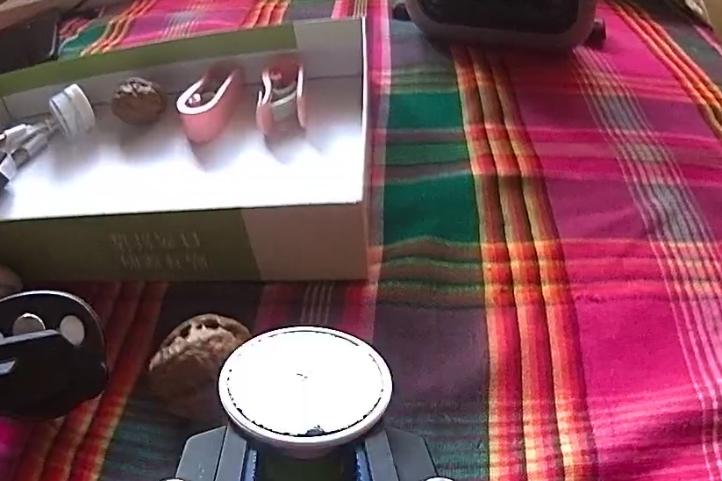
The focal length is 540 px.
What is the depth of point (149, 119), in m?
0.274
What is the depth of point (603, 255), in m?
0.175
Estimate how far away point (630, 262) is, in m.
0.170
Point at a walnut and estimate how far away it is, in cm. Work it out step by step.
Location: (182, 375)
Edge pixels: (173, 414), (213, 314)
Apparent size = √((213 - 173)² + (414 - 314)²) = 108 px
Actual size ≈ 3.1 cm
Depth = focal length × actual size / apparent size = 540 × 3.1 / 108 = 15.5 cm
